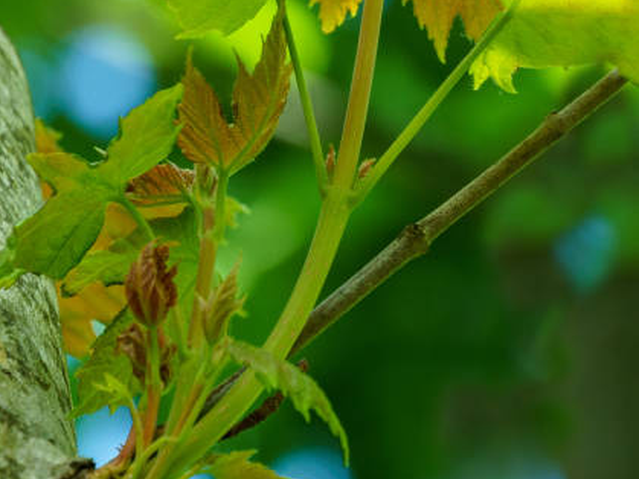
Operator: Checking: how far is pixel (186, 421) from the green stem near (340, 174)? (Unit: cm)
Robot: 6.3 centimetres
Operator: The branch near (455, 208) is less than 17 centimetres from camera, true?
Robot: no
Operator: Find the real distance, not the image one, between pixel (243, 138) and the branch near (455, 208). (Unit: cm)
Robot: 5.0 centimetres
Operator: I'm checking: pixel (150, 124) further than 22 centimetres from the camera?
Robot: yes
Operator: distance from pixel (182, 3) to pixel (150, 124)? (Unit: cm)
Robot: 3.0 centimetres
Operator: Tell me the distance from the camera to the green stem near (340, 174). (Unit: cm)
Robot: 34.1 centimetres
Operator: What's the distance to pixel (186, 421) from the camera position? (Unit: cm)
Robot: 31.0 centimetres
